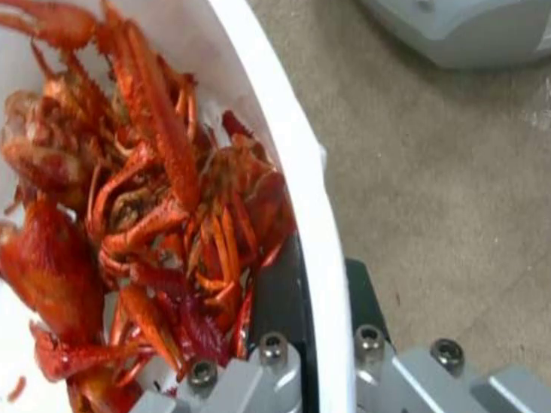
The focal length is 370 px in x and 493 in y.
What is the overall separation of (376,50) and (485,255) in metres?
0.336

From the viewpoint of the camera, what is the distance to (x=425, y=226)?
64.1 centimetres

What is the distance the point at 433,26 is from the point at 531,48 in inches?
5.90

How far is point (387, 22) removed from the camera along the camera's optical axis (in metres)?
0.622

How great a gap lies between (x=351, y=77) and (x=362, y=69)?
0.87 inches

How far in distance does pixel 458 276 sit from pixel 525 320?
0.354 ft

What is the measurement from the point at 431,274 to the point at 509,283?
0.382ft

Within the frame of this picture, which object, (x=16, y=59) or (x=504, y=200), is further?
(x=504, y=200)

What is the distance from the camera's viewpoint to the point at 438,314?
2.042ft

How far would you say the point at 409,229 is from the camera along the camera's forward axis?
65.0cm

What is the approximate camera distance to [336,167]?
708 millimetres

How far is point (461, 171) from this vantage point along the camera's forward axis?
628 millimetres

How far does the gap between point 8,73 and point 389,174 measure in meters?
0.593

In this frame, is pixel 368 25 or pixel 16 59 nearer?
pixel 16 59

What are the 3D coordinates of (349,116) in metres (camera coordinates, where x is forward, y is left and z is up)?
(0.708, -0.142, 0.129)

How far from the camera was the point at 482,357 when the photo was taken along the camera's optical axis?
1.939 feet

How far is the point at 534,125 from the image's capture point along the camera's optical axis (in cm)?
59.5

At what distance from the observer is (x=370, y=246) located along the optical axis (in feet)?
2.206

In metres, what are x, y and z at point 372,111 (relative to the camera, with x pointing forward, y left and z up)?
(0.693, -0.182, 0.133)

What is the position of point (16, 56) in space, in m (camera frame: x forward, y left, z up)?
(0.191, 0.135, 0.059)
